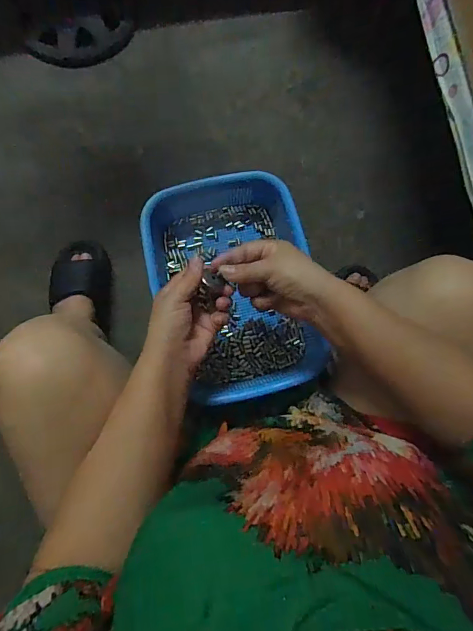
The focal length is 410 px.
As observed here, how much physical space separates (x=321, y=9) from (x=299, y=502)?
0.975 m

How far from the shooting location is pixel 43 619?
0.904 ft

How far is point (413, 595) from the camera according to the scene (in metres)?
0.198

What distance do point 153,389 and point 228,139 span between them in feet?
2.523

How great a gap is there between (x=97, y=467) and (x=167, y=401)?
8.3cm

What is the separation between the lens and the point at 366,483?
0.276 m

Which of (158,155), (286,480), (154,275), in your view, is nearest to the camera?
(286,480)

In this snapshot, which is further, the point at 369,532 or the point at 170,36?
the point at 170,36

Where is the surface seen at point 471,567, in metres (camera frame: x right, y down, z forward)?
(0.116, 0.123, 0.210)

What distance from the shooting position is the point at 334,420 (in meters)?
0.490

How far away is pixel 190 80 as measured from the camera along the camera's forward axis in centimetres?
93.6

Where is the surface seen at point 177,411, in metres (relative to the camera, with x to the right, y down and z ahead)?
(-0.058, 0.093, 0.410)

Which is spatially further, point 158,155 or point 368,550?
point 158,155

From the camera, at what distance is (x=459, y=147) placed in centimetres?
54.1

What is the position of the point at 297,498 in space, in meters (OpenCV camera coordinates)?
(0.042, 0.124, 0.290)

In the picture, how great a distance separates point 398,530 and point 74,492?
0.274 meters

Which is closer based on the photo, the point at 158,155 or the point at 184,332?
the point at 184,332

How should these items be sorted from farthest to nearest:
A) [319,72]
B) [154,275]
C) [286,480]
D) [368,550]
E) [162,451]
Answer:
[319,72]
[154,275]
[162,451]
[286,480]
[368,550]

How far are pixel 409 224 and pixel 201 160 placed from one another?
0.515 metres

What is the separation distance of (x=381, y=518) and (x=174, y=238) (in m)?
0.452

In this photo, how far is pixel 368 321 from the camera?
40.5 centimetres

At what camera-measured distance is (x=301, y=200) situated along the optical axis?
940 mm

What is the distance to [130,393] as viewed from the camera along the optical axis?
401 millimetres
